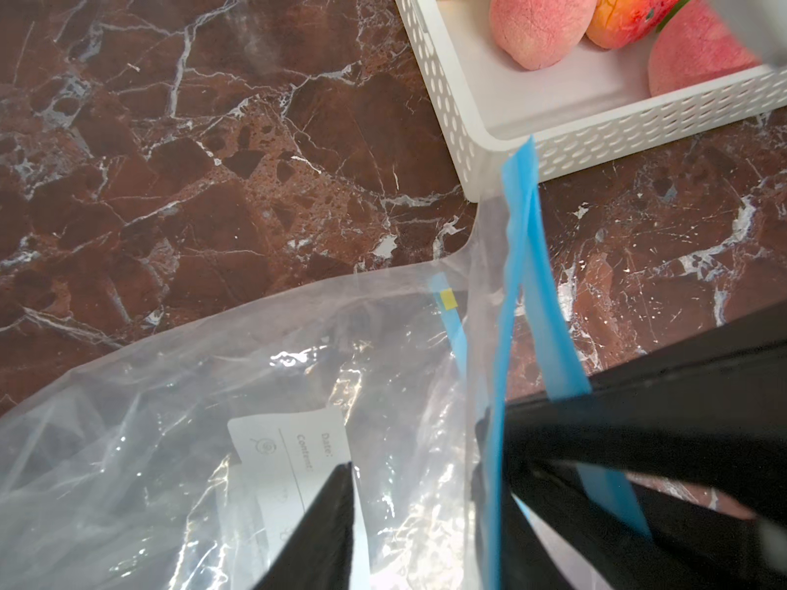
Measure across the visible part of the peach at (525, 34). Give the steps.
Real span ≈ 6.8 cm
Opposite edges: (492, 34), (583, 34)
Apparent span = 583 - 492 = 91 px
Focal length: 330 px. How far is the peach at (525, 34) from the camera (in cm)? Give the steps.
Distance = focal length * real span / apparent span = 330 * 6.8 / 91 = 24.7 cm
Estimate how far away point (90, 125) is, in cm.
26.5
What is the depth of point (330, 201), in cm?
25.9
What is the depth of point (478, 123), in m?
0.18
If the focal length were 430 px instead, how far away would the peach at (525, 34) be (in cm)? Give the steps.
Distance = focal length * real span / apparent span = 430 * 6.8 / 91 = 32.1 cm
